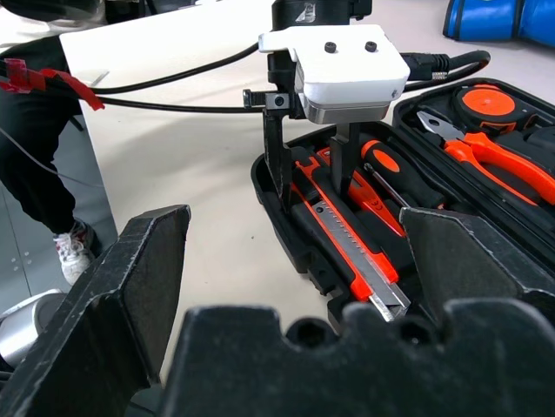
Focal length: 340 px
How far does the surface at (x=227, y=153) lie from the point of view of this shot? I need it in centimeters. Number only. 33.5
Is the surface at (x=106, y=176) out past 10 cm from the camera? yes
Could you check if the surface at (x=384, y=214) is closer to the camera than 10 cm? no
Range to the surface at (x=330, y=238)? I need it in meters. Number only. 0.234
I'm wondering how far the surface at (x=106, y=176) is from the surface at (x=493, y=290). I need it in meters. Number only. 0.335
